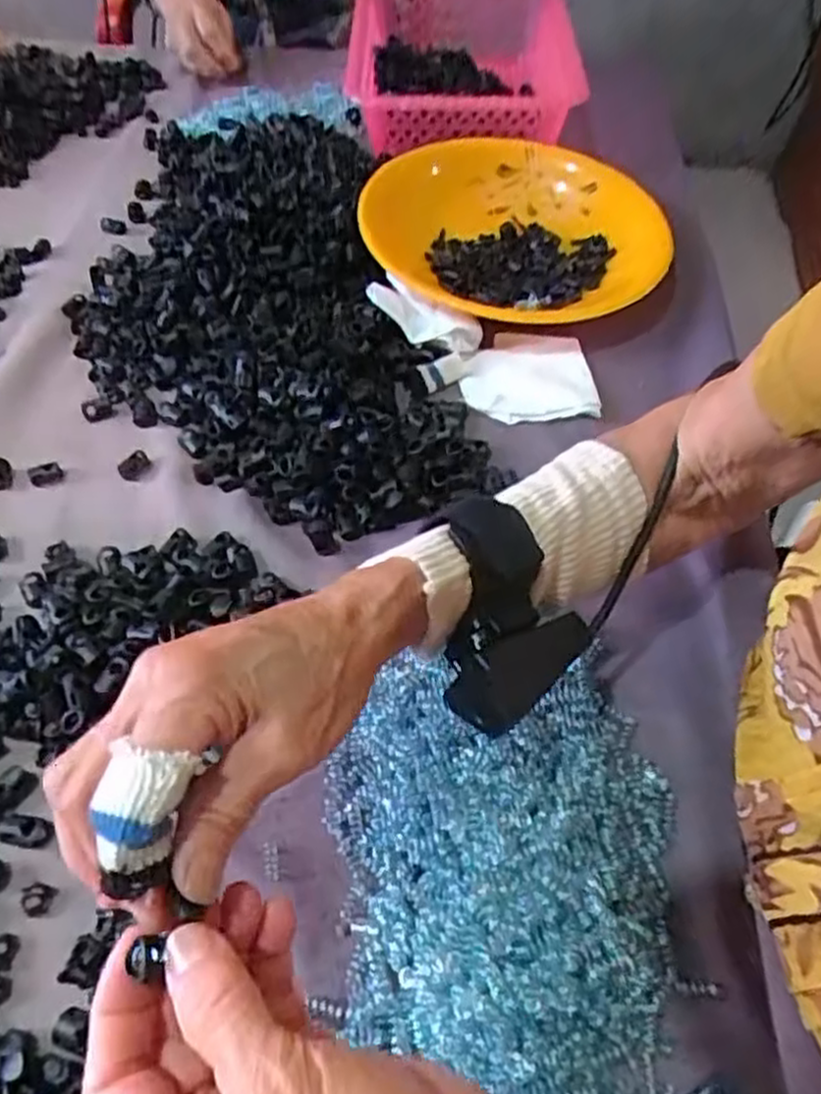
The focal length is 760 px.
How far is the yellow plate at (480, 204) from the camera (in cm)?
62.7
